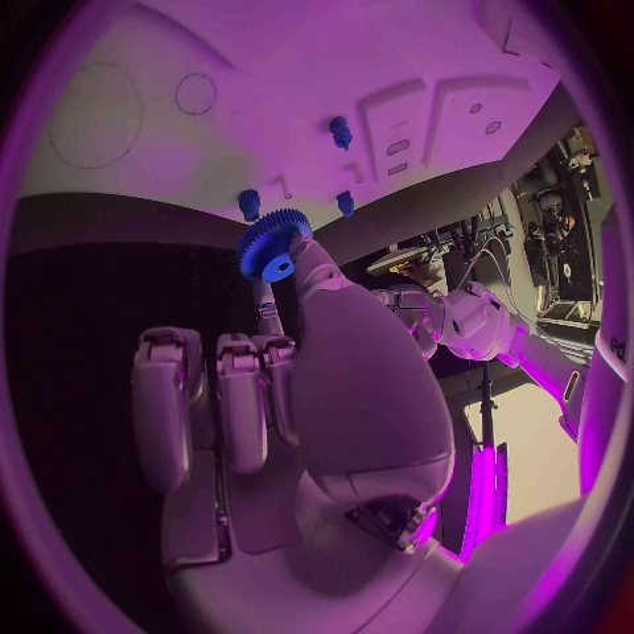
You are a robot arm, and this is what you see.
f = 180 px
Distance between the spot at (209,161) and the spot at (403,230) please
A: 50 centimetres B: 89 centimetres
A
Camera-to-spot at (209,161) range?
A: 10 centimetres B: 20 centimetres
A
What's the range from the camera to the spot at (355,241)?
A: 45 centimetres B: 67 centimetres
A
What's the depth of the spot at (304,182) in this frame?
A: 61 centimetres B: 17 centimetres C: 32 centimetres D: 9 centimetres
B
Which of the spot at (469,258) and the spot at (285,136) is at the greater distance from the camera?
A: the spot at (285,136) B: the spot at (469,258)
B
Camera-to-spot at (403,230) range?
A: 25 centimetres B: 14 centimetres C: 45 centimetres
C
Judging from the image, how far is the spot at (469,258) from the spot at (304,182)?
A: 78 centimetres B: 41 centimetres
A
